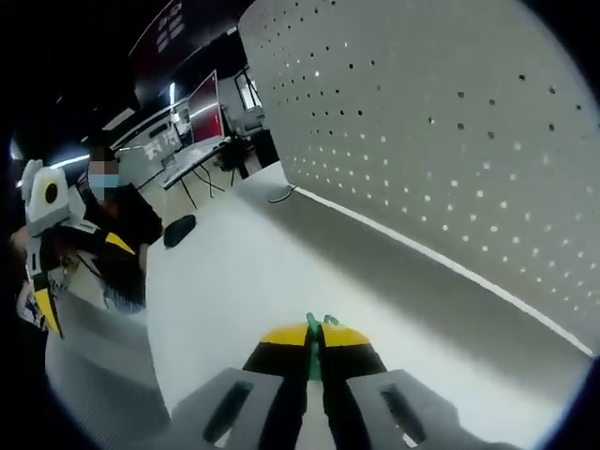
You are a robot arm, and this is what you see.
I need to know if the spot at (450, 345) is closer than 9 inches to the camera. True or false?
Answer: True.
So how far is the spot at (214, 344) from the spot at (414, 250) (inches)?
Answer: About 10.6 inches.
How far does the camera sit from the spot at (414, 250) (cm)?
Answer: About 22.2 centimetres.
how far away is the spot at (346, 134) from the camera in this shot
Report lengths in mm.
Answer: About 208 millimetres.
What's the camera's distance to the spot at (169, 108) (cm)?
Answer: About 365.1 centimetres.
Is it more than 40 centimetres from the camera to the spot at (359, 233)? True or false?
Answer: False.
